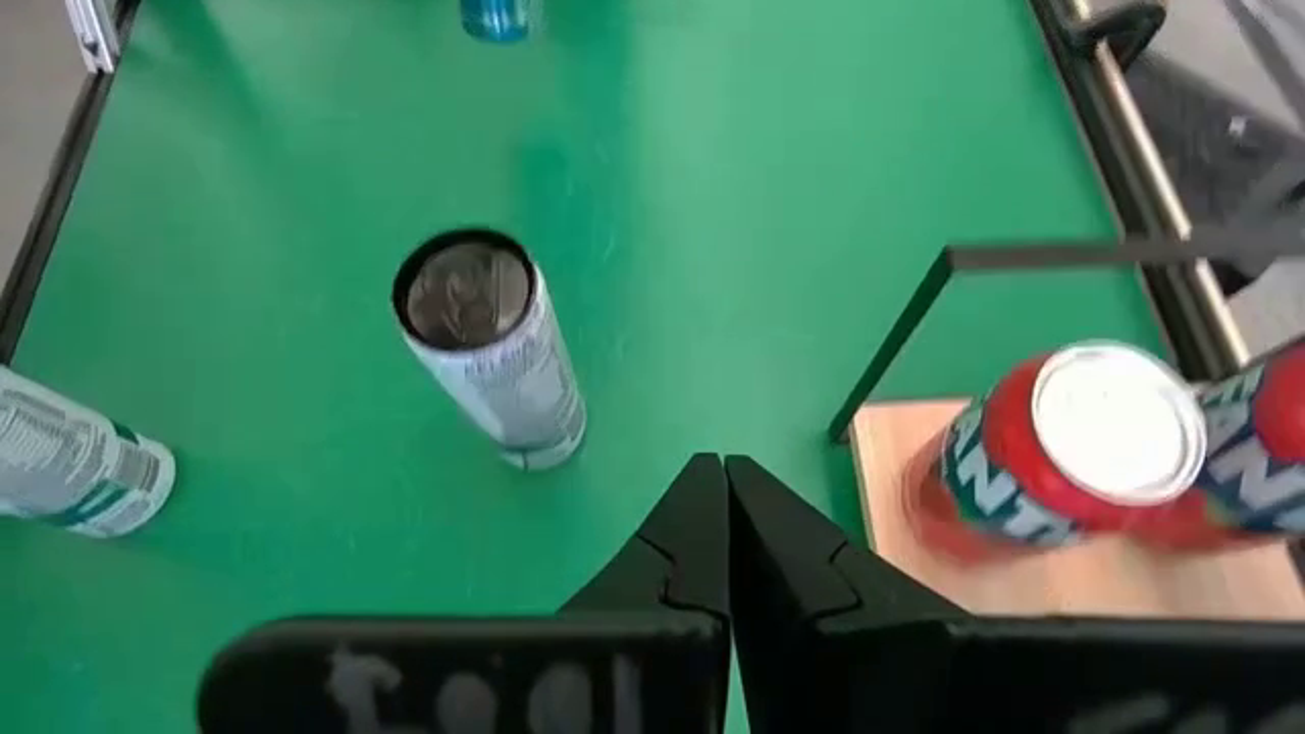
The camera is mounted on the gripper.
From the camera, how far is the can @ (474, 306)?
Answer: About 24 centimeters.
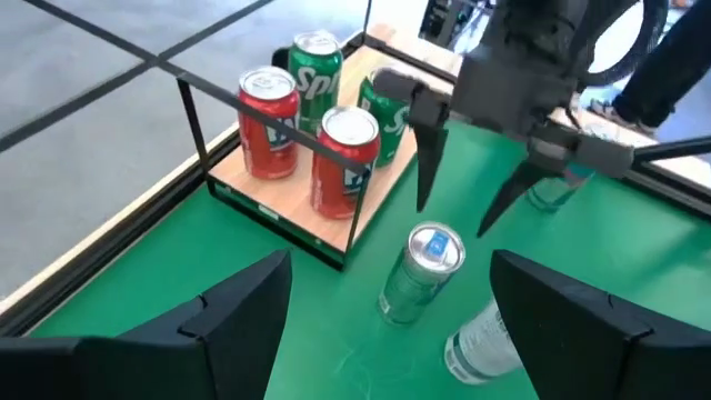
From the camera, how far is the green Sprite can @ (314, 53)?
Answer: About 42 centimeters.
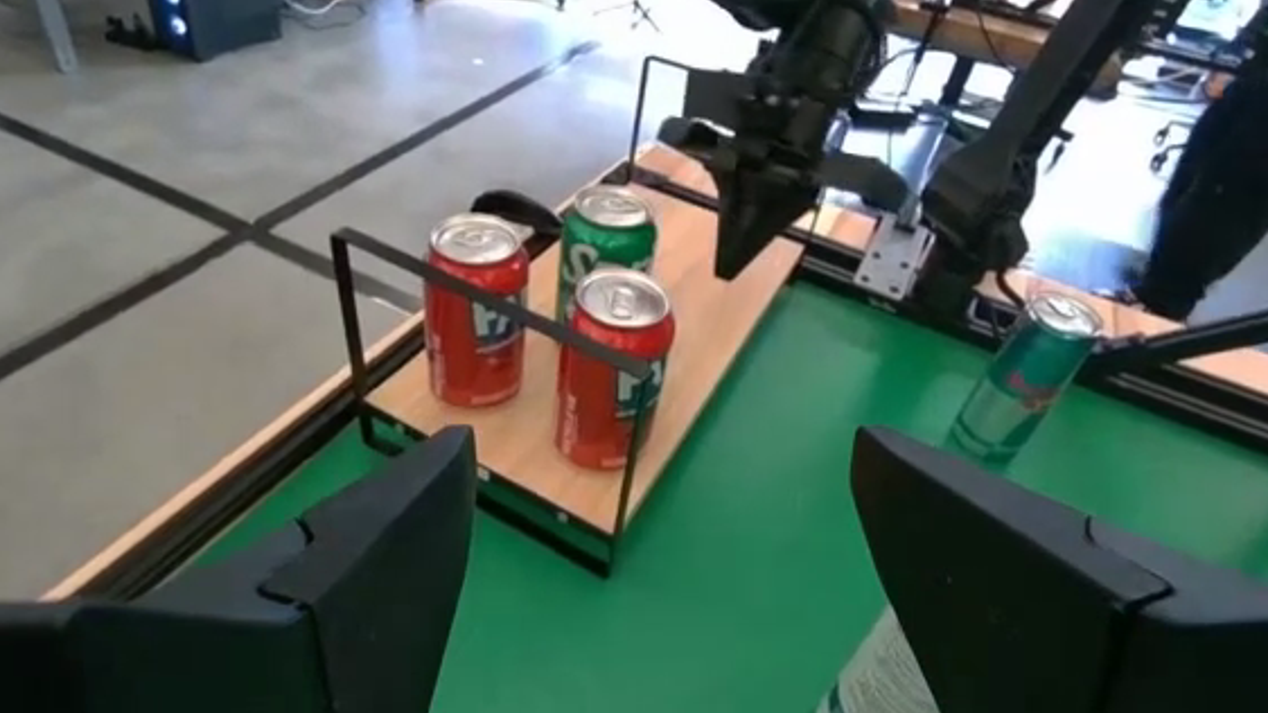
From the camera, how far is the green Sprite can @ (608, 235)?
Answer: About 48 centimeters.
